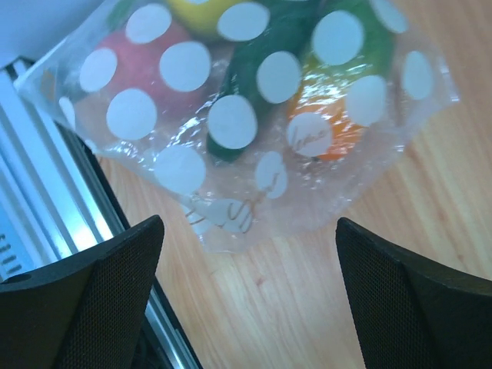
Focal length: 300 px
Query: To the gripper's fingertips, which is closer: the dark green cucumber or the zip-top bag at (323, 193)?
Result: dark green cucumber
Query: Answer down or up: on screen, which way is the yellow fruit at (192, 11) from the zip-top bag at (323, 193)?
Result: up
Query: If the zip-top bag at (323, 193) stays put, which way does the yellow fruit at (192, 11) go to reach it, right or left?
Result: right
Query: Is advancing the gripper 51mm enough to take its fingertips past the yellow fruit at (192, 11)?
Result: no
